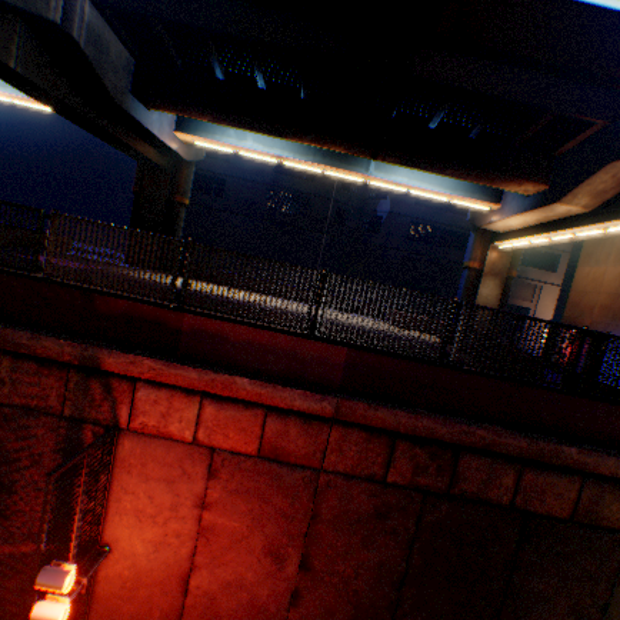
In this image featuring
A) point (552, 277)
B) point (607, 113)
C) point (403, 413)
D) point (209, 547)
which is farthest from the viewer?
point (552, 277)

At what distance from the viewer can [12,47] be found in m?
14.8

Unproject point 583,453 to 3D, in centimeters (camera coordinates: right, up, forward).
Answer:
(497, -262, 794)

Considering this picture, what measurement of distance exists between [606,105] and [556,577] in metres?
15.0

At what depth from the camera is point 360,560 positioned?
8473 millimetres

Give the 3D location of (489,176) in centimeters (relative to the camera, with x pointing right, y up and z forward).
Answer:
(767, 562, 1953)

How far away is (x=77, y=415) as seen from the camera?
8.41m

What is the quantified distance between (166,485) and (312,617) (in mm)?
3854

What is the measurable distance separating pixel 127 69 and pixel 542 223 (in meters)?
19.5

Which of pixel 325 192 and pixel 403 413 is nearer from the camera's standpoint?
pixel 403 413

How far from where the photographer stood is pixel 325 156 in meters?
24.7

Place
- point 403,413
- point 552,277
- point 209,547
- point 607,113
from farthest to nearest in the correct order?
point 552,277 → point 607,113 → point 209,547 → point 403,413

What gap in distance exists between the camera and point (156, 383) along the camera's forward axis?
327 inches

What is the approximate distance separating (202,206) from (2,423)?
112 feet

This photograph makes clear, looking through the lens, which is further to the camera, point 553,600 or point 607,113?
point 607,113

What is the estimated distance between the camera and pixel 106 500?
845 centimetres

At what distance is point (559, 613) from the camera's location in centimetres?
841

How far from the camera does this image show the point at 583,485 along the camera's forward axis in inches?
321

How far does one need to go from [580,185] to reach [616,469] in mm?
12097

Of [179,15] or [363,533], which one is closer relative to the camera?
[363,533]

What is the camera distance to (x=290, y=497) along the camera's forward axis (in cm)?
842

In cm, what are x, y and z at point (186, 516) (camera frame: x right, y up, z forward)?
(-232, -393, 854)

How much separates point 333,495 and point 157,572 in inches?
146
